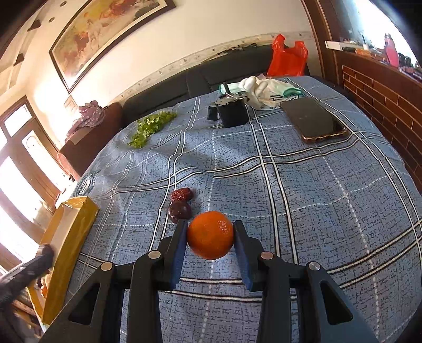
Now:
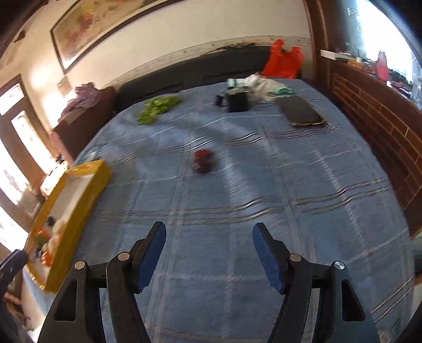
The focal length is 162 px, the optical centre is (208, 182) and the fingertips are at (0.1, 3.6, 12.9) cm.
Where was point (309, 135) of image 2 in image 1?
[327, 153]
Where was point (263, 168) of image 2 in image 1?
[259, 217]
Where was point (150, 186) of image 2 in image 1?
[128, 233]
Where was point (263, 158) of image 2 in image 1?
[259, 200]
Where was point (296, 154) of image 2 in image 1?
[308, 190]
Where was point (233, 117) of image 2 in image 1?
[227, 135]
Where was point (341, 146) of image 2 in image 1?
[372, 171]
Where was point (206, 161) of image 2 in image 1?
[186, 205]
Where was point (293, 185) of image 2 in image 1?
[301, 246]
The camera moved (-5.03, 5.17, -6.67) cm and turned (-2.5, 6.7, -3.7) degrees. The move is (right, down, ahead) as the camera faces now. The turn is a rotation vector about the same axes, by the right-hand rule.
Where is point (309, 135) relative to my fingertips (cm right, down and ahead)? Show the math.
Match in image 1: (327, 153)
Lens distortion: too large to triangulate
Depth ≈ 24.6 cm
Right of the camera ≈ 18.5 cm
Down from the camera ≈ -8.6 cm
From the fingertips = (right, down, depth) − fingertips = (18.5, -8.6, 24.6) − (0.1, 3.6, 12.9) = (18.4, -12.2, 11.7) cm
Between the fingers? no
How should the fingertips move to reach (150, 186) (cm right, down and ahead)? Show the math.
Match in image 1: (128, 233)
Lens distortion: too large to triangulate
Depth ≈ 26.4 cm
Right of the camera ≈ -9.8 cm
Down from the camera ≈ 0.8 cm
From the fingertips = (right, down, depth) − fingertips = (-9.8, 0.8, 26.4) − (0.1, 3.6, 12.9) = (-9.9, -2.8, 13.5) cm
Between the fingers? no
